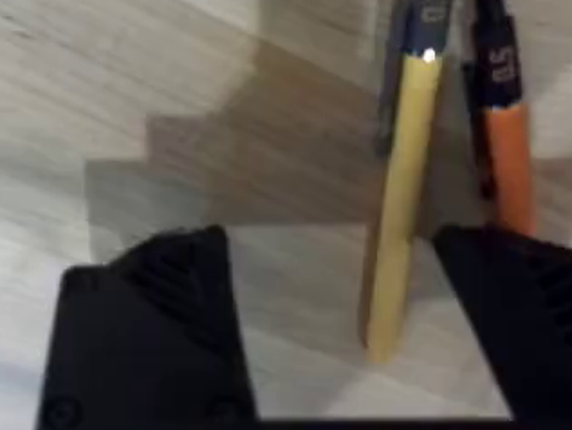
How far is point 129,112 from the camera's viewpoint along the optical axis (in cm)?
17.8

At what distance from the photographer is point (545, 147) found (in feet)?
0.671

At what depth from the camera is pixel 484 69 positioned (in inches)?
7.02

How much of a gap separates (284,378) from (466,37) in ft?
0.438

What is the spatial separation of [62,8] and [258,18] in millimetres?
51

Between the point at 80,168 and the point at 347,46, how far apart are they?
8.2 centimetres

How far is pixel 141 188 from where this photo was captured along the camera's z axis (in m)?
0.192

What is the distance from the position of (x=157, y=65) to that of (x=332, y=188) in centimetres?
6.5

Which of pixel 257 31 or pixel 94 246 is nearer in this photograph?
pixel 257 31

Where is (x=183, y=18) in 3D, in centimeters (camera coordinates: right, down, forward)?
(-2.6, -5.1, 16.6)

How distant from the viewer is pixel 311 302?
0.743 ft

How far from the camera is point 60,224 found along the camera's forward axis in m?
0.195

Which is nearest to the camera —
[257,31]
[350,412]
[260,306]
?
[257,31]

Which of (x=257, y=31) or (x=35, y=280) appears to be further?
(x=35, y=280)

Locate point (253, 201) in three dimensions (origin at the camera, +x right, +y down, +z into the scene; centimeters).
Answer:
(-1.0, -0.4, 20.1)

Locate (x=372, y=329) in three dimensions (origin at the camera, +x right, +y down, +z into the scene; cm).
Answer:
(2.8, 3.8, 22.8)

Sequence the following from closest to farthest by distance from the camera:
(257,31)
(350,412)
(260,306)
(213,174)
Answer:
(257,31)
(213,174)
(260,306)
(350,412)

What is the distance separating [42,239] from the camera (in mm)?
197

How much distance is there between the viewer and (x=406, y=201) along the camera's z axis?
0.649ft

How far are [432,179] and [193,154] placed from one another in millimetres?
72

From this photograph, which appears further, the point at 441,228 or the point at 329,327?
the point at 329,327

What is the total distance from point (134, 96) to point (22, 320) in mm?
92

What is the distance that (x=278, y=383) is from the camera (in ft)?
0.809
